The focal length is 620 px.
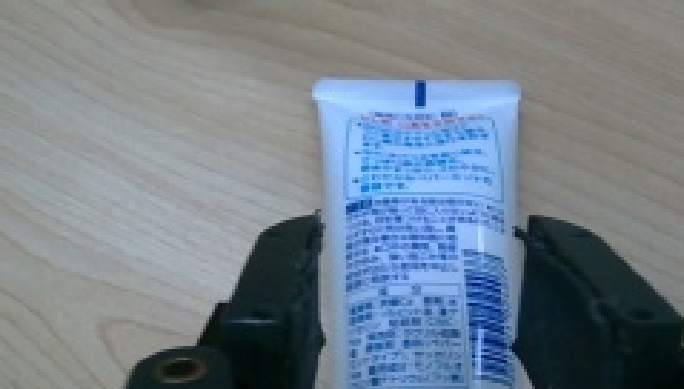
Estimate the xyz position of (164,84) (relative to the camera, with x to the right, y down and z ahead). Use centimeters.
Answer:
(-5.7, -3.5, 20.5)

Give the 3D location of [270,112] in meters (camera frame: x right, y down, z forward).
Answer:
(-0.022, -0.025, 0.197)

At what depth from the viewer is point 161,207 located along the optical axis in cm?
18.4

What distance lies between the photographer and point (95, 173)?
19.1cm

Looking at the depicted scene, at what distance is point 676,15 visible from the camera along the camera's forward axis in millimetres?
204

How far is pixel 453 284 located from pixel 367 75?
0.087 meters

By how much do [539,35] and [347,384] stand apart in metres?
0.132

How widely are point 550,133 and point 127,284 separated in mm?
131

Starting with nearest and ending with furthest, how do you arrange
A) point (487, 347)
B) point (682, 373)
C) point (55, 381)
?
1. point (682, 373)
2. point (487, 347)
3. point (55, 381)

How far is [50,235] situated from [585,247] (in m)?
0.152

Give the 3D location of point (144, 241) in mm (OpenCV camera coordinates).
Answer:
(-56, 14, 179)

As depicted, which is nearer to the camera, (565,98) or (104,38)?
(565,98)

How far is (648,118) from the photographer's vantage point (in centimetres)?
18.7

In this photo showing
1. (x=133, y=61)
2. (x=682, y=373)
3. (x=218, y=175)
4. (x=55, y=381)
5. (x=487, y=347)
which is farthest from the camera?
(x=133, y=61)

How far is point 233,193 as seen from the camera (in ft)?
0.606

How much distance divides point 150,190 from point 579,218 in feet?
0.410

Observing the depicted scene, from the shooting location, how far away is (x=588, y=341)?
0.075 m

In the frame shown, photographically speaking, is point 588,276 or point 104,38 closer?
point 588,276

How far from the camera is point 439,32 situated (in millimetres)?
207

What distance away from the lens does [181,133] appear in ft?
0.642

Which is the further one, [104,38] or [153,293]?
[104,38]

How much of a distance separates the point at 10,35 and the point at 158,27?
0.051m

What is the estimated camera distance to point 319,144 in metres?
0.191
